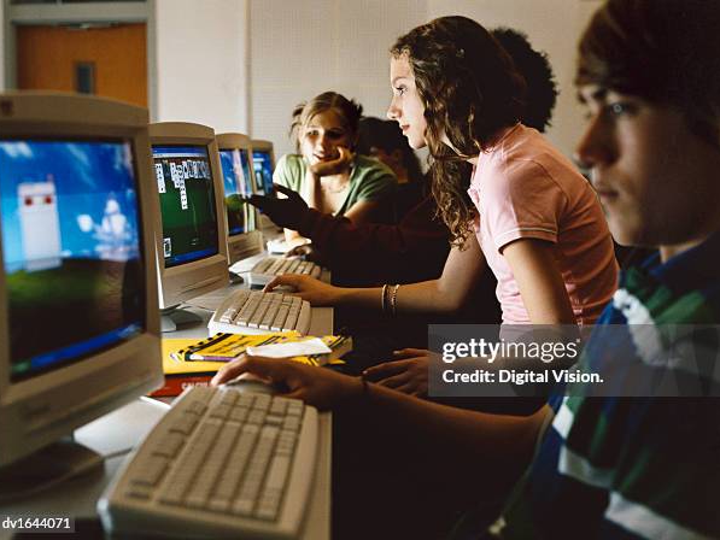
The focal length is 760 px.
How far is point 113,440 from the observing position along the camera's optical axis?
1.05 meters

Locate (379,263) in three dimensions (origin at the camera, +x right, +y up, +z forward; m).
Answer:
(0.07, 0.02, 2.83)

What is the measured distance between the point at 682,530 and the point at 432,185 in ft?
4.90

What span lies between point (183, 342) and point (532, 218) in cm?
72

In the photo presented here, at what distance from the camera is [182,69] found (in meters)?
5.14

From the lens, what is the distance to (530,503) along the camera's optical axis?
0.87 meters

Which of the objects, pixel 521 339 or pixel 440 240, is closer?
pixel 521 339

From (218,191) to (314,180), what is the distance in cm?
175

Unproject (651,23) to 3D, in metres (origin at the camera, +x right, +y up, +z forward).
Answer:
(0.30, 0.25, 0.78)

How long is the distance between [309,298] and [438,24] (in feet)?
2.60

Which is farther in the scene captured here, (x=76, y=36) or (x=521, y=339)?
(x=76, y=36)

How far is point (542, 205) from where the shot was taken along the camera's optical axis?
1.52m

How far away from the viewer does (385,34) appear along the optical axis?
5058 millimetres

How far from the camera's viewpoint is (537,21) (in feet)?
16.3

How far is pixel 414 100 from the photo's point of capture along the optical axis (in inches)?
76.8

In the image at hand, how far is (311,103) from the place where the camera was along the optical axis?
3719 mm

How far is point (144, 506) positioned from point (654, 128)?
0.62 meters

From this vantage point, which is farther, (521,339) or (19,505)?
(521,339)

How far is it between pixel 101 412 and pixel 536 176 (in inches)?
38.1

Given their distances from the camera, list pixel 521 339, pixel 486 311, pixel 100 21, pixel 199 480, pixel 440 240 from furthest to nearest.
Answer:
1. pixel 100 21
2. pixel 440 240
3. pixel 486 311
4. pixel 521 339
5. pixel 199 480

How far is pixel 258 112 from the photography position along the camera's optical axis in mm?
5166

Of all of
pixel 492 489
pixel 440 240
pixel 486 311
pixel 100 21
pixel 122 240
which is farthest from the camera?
pixel 100 21

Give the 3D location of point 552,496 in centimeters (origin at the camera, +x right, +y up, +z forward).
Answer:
(21, -25, 84)
